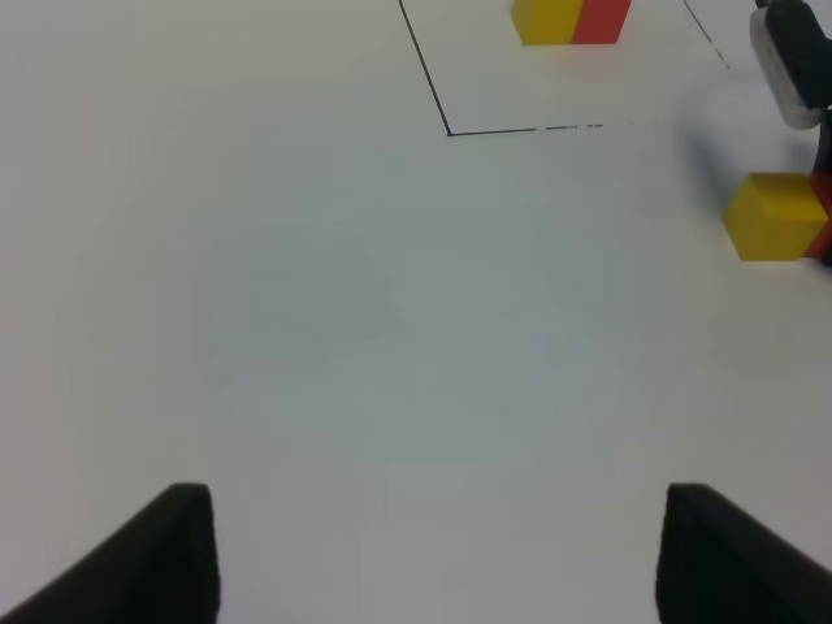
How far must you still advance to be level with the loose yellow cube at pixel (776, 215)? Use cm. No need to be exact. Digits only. 33
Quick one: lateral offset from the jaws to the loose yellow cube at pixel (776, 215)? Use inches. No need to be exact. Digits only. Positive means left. -8
